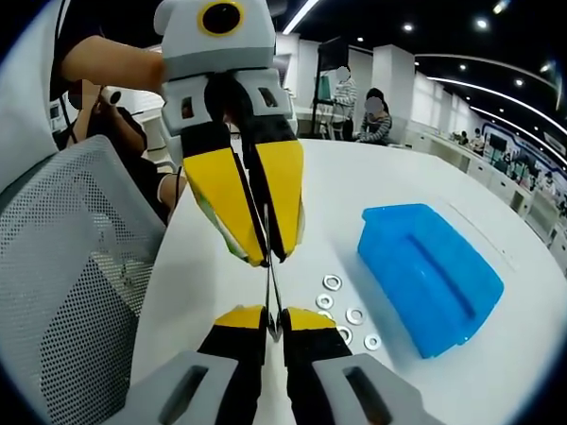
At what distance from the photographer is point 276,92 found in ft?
0.347

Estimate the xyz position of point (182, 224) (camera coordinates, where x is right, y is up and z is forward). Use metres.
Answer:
(-0.134, -0.015, 0.243)

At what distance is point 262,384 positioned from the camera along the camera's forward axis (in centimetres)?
9.8

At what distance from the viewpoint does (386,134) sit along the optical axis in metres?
1.847

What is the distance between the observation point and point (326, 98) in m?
1.625

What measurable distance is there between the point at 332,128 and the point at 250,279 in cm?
226.4

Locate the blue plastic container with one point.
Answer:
[427,275]

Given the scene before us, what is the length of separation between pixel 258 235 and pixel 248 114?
64 millimetres

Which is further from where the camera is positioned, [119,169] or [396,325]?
[119,169]

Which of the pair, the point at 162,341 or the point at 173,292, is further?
the point at 173,292

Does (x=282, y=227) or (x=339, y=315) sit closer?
(x=282, y=227)

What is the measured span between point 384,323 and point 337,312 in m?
0.046

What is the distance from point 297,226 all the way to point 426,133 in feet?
11.561

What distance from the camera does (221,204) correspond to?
0.068 m

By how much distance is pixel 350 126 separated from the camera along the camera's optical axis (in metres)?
2.208

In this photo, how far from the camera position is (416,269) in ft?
0.435

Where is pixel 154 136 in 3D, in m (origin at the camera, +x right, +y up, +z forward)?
(-2.406, 1.454, 2.993)

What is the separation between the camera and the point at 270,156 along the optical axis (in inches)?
3.20
